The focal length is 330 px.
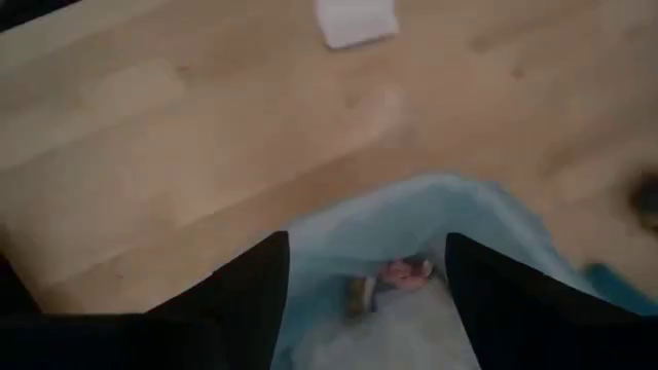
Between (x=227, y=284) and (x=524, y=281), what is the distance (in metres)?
0.065

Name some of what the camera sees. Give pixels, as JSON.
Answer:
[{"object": "sky-blue bag", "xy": [412, 222]}]

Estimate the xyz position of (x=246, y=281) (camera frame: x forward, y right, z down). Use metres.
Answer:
(0.074, -0.019, 0.021)

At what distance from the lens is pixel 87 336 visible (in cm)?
3.7

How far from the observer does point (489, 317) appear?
0.253ft

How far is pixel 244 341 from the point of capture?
0.067 metres

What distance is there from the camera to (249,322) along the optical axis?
0.240 feet

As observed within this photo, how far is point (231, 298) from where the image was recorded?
67 millimetres

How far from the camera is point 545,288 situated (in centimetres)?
6.9

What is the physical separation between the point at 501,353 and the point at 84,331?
7.8cm

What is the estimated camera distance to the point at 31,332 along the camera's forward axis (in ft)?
0.122

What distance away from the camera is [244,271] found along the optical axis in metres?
0.078

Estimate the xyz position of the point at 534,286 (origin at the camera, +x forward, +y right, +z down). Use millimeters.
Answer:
(70, 43, 21)
